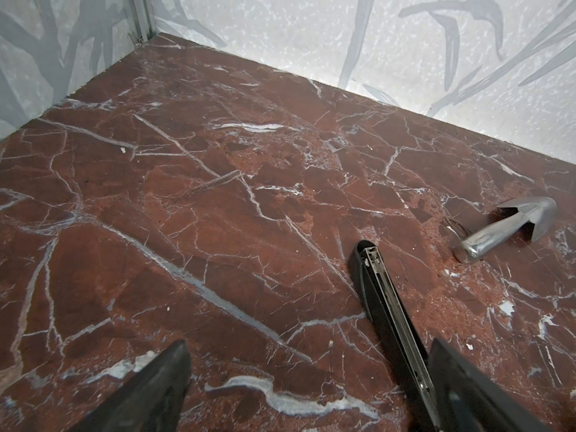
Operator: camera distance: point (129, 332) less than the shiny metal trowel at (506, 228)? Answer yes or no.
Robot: Yes
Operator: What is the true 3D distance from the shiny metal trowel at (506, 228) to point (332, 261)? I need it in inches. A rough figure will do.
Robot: 9
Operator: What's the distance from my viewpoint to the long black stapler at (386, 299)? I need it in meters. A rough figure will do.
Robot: 0.20
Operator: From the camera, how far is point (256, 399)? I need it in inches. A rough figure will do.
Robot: 7
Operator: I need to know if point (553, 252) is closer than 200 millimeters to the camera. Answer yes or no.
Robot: No
